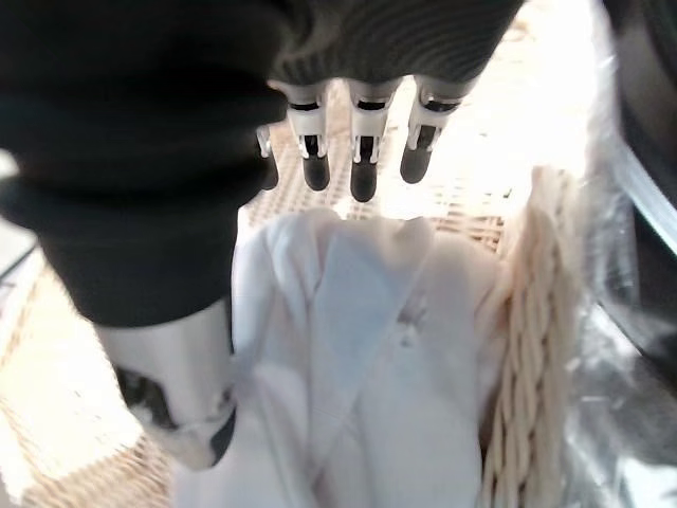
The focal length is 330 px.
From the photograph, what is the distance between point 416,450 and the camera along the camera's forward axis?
0.121 metres

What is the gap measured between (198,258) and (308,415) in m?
0.074

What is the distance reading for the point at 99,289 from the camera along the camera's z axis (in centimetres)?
6.6

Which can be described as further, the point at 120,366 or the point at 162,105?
the point at 120,366

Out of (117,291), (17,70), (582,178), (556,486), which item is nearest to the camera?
(17,70)

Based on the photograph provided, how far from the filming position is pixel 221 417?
0.090 meters

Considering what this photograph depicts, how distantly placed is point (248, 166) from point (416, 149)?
0.095m

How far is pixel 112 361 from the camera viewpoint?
7.9 cm

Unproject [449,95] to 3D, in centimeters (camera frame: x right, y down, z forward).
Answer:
(4.2, -5.7, 11.0)

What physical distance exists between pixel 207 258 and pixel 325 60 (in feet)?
0.163

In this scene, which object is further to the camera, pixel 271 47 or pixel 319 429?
pixel 319 429

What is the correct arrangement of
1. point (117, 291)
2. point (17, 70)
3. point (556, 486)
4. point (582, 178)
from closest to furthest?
point (17, 70) < point (117, 291) < point (556, 486) < point (582, 178)

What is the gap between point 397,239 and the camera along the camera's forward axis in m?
0.144

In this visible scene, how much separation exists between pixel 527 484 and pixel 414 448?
0.119ft

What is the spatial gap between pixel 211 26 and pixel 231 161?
2.0 cm

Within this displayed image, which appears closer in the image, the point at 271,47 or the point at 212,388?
the point at 271,47

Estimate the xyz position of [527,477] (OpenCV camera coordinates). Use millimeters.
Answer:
(67, 68, 110)

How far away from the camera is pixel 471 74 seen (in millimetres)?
82

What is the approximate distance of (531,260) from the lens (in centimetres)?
13.8

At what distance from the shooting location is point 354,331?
0.417ft

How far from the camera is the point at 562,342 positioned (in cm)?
11.5

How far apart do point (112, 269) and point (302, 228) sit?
9.2 centimetres

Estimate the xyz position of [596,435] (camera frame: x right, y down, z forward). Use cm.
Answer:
(13.4, 8.1, 16.3)
